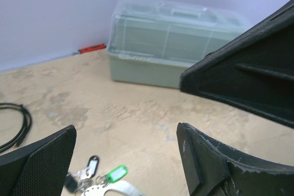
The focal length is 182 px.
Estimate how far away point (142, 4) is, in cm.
52.5
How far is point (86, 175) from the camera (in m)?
0.364
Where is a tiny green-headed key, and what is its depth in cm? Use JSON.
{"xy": [116, 172], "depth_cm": 37.5}
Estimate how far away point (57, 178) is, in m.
0.112
